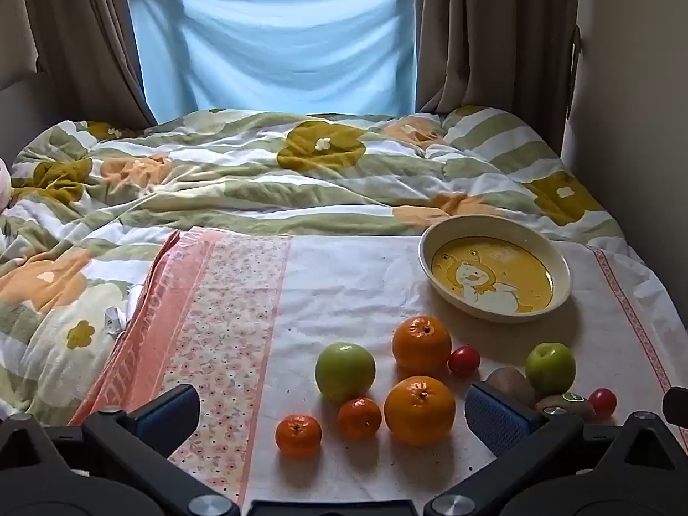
> What's the grasp width for the green apple at (345, 367)? Give it in cm.
5.3cm
